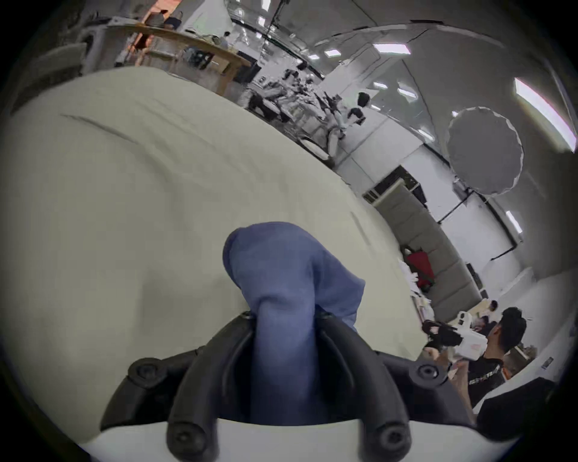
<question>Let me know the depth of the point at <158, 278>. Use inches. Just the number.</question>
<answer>5.3</answer>
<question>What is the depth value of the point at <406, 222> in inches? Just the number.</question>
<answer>45.0</answer>
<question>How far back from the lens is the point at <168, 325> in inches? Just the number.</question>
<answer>4.5</answer>
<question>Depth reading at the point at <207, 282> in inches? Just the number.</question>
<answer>6.7</answer>
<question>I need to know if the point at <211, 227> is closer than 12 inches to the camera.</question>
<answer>yes</answer>
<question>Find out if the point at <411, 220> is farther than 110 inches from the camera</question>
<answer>no</answer>
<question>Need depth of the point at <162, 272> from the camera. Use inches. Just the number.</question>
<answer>5.5</answer>
